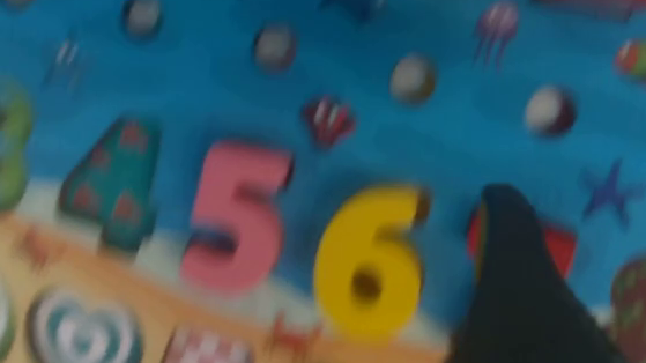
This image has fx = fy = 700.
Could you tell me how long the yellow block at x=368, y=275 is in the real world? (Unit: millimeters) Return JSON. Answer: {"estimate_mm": 43}
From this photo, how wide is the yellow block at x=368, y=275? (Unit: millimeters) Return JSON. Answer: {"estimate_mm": 29}
